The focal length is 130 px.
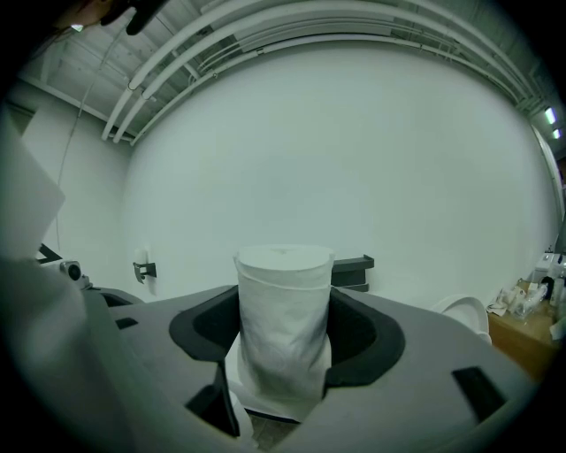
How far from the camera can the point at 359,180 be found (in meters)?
0.42

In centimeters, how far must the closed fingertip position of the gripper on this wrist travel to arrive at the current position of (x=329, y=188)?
41.2

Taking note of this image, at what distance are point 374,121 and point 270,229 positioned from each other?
625 mm

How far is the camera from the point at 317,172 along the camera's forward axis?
0.46m

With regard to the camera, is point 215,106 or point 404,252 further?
point 215,106

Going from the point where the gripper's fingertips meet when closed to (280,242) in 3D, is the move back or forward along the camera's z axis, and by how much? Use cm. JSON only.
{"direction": "forward", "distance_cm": 35.9}

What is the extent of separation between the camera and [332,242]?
423mm

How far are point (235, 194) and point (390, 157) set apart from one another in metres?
0.63

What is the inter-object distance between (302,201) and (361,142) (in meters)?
0.33

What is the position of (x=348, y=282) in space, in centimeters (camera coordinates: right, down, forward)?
(20.2, 18.4, 38.0)

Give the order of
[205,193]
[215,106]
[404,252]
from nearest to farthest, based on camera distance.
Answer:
[404,252]
[205,193]
[215,106]

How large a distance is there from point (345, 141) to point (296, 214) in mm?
346

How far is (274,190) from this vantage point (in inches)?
19.26

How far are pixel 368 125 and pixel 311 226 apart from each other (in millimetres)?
488

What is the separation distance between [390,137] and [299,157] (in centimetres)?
38.8

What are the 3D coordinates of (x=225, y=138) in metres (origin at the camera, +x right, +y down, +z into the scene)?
(-0.304, -0.444, 0.588)

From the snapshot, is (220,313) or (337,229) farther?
(337,229)

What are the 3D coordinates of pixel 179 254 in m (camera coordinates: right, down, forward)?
(-0.557, 0.160, 0.603)

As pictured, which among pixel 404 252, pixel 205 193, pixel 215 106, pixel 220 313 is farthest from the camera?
pixel 215 106

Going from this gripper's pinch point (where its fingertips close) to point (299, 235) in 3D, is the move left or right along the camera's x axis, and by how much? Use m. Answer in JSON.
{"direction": "right", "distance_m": 0.059}

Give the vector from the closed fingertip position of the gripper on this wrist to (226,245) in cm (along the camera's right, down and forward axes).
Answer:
(-22.9, 3.4, 41.7)

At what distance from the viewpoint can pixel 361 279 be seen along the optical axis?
1.241ft

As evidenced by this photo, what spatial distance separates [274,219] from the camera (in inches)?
18.87

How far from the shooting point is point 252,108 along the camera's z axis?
0.57 m

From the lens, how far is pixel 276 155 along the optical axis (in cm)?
50.3

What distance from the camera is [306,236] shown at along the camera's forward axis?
446 millimetres

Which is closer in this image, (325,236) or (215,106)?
(325,236)
